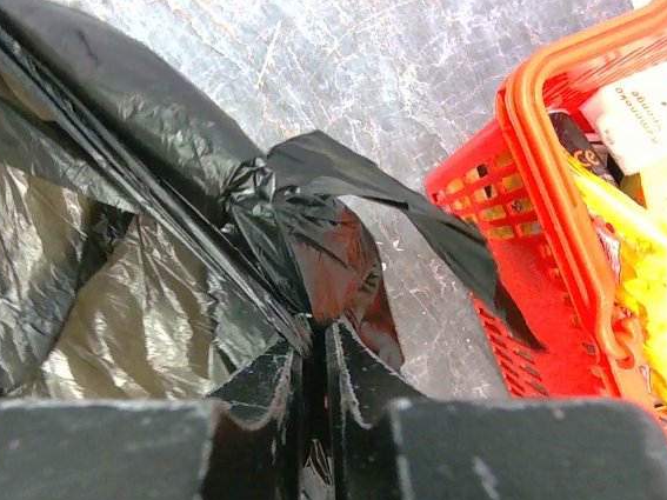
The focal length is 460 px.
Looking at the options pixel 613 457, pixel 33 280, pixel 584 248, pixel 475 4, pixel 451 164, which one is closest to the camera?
pixel 613 457

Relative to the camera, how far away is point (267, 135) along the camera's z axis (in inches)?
17.39

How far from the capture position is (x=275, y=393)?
3.19 inches

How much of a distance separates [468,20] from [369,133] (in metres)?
0.157

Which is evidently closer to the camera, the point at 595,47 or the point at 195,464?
the point at 195,464

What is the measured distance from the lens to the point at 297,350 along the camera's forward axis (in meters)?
0.116

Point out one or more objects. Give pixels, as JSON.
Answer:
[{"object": "crumpled film", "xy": [100, 250]}]

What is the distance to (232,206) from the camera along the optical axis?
0.479ft

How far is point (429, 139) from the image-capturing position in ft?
1.533

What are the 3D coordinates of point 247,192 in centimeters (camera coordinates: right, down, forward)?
(-2.7, -1.8, 14.7)

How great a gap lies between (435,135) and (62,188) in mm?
364

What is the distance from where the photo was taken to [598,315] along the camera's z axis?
228 millimetres

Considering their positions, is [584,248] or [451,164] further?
[451,164]

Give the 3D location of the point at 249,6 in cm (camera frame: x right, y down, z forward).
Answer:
(-7.9, -23.1, 44.0)

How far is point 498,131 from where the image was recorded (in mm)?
274

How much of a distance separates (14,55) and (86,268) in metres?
0.085

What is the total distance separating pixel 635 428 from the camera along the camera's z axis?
3.3cm

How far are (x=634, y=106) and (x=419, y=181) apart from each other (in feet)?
0.607
